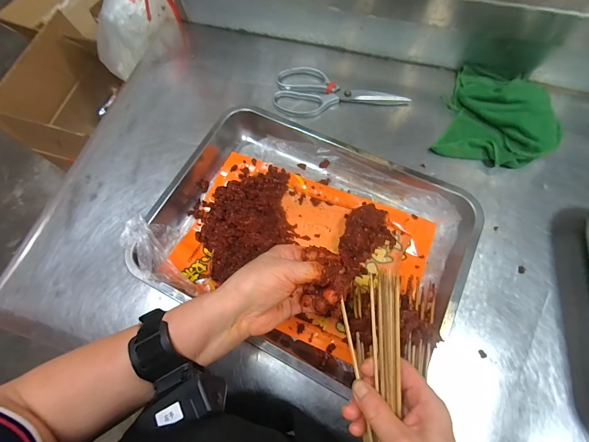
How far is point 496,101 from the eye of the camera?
17.74 inches

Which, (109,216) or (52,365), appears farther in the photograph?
(109,216)

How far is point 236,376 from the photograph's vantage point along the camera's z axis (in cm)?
36.0

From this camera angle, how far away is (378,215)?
16.18 inches

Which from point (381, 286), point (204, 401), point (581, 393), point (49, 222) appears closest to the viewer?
point (204, 401)

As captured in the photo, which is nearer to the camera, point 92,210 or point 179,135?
point 92,210

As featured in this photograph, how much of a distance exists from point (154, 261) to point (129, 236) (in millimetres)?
51

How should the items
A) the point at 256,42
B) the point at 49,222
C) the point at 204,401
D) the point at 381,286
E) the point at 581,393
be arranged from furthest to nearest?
the point at 256,42, the point at 49,222, the point at 581,393, the point at 381,286, the point at 204,401

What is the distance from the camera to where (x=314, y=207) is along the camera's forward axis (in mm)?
438

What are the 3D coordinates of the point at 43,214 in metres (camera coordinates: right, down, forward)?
(-0.403, -0.010, 0.481)

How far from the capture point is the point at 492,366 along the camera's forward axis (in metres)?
0.357

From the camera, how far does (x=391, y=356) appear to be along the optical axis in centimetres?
26.2

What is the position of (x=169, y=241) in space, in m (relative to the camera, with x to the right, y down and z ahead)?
(-0.167, 0.027, 0.400)

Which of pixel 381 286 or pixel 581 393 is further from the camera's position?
pixel 581 393

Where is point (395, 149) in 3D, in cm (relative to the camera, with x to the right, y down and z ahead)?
(16.2, -11.4, 47.6)

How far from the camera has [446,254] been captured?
38.5 centimetres

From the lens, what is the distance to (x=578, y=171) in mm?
450

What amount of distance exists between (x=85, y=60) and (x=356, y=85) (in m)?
1.079

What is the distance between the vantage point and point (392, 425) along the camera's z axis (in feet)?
0.753

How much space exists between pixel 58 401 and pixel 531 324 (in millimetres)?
506

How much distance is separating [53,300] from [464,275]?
0.531 m

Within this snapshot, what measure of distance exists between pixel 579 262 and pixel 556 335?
0.114 metres

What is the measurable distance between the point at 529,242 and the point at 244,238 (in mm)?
391
